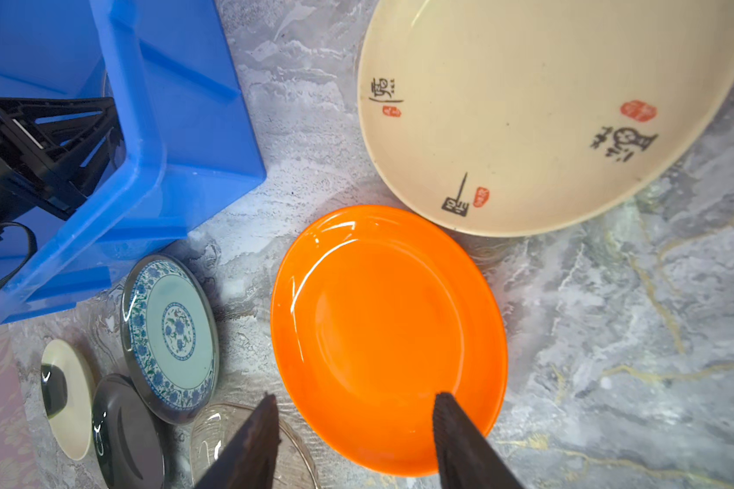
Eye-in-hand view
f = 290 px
Q1. How far the fingers are from the teal-patterned plate located at [168, 328], in millimetres? Number only.
A1. 277

Q2. State the lateral offset of the cream plate located at [536, 99] with respect to the gripper tips. In millimetres, please. Number only. Use signs: + is right.
A2. +90

Q3. How far in the gripper's pointing direction does the blue plastic bin located at [55, 39] lie beyond the fingertips, in millimetres? Number only.
A3. 279

Q4. Tell me whether the jaws would still fall short of the cream plate located at [536, 99] once pushed 68 mm along their axis. True or false?
A4. true

Q5. Give me the fingertip distance to the orange plate located at [388, 332]. In millimetres, please. Number only.
A5. 94

